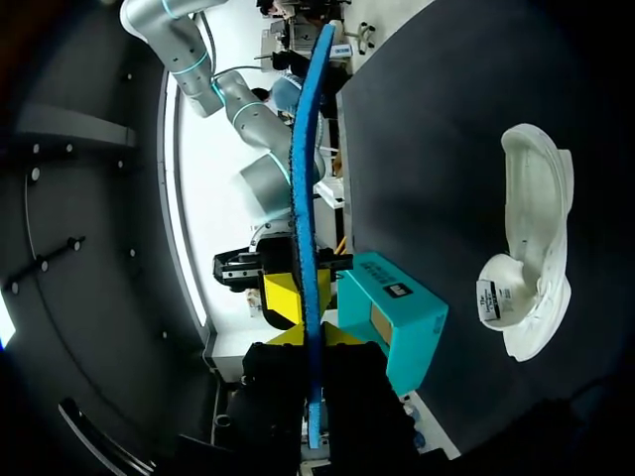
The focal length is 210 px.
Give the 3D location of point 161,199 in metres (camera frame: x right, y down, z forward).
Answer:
(-2.145, -0.604, 2.288)

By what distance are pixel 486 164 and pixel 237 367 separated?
3924 mm

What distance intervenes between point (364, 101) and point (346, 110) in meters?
0.172

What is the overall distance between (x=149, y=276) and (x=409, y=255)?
11.354ft

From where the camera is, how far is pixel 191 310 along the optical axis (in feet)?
8.999

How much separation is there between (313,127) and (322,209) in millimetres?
3036

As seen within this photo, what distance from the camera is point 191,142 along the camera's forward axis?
248.4 centimetres

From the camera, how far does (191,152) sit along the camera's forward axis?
2.529 metres

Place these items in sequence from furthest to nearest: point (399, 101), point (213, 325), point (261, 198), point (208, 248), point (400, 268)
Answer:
point (213, 325), point (208, 248), point (400, 268), point (399, 101), point (261, 198)

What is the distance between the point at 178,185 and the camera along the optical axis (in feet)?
8.421

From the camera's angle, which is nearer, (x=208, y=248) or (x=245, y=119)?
(x=245, y=119)

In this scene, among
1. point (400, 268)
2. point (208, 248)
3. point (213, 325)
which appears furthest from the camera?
point (213, 325)

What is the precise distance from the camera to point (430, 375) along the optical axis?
40.1 centimetres

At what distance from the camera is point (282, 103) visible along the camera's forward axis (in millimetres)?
1782

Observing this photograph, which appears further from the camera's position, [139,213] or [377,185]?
[139,213]

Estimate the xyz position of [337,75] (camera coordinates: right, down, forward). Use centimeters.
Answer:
(23.1, -175.2, 166.8)

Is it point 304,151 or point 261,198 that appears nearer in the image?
point 304,151

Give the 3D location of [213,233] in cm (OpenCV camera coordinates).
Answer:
(-155.2, -14.8, 292.8)

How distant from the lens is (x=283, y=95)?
1716 millimetres

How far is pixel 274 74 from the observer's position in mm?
2435

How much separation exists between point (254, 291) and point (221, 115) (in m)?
2.837

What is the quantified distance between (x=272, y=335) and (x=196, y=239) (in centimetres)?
207.3

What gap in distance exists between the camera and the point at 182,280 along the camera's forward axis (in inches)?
102.50
